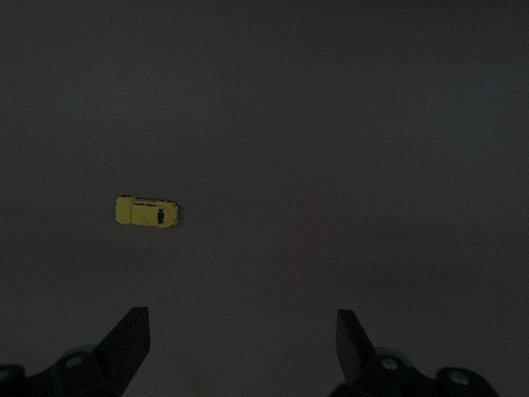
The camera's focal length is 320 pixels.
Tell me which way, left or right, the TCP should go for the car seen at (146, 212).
left
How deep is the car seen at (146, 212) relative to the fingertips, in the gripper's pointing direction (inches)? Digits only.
14.4
